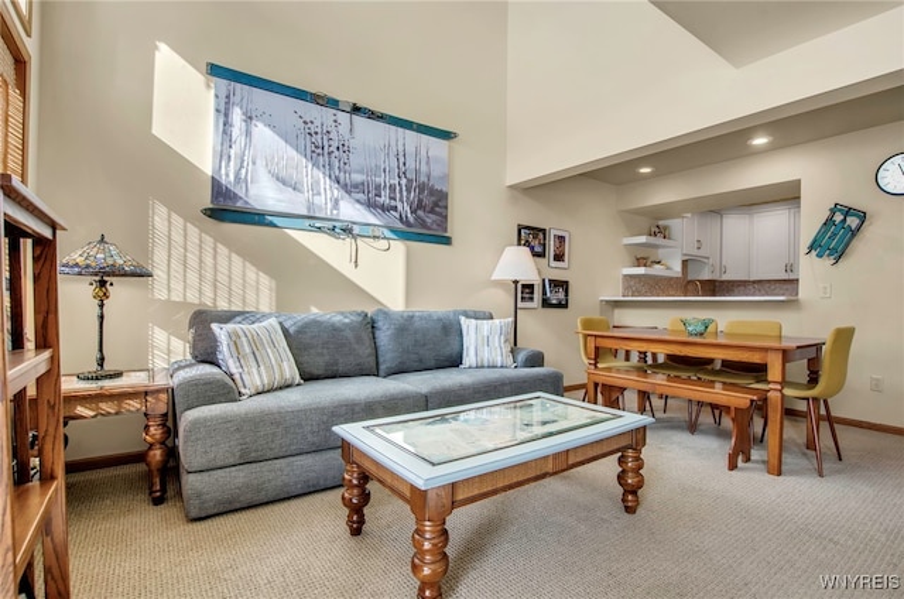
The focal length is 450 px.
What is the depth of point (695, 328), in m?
3.154
